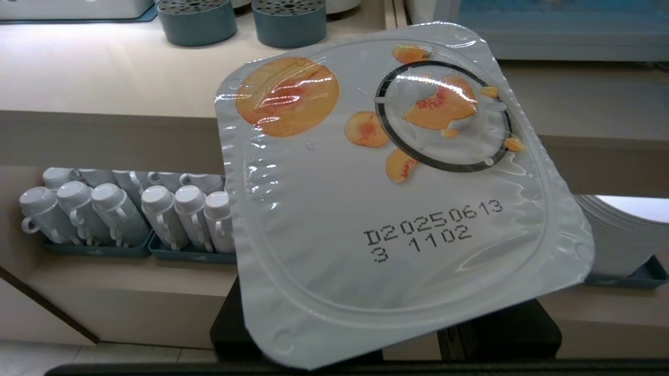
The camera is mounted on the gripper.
(1) how far away is point <121, 280> from the camera in this shot
Solution: Close to 0.818m.
(2) Between point <643, 285> and point <141, 40>, which is further from where the shot was taken?
Solution: That would be point <643, 285>.
(3) i need the depth for point <90, 209>
Solution: About 0.789m.
